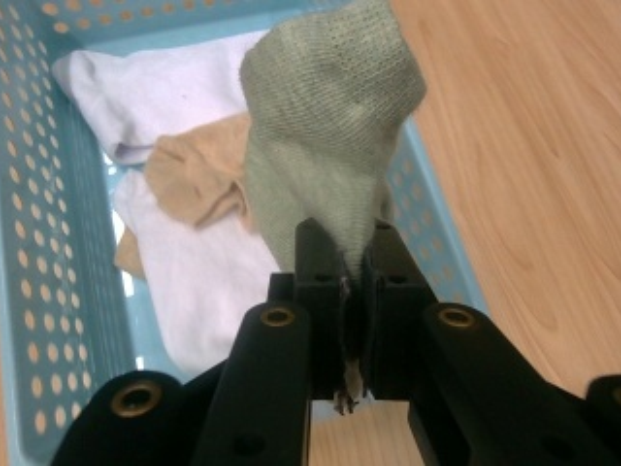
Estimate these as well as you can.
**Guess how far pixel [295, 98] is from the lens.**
9.1 cm

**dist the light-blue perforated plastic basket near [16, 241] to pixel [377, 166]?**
18.4 cm

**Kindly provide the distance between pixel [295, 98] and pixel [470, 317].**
5.6 cm

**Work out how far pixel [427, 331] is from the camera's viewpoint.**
7.0 cm

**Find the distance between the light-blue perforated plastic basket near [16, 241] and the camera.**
19.5 cm

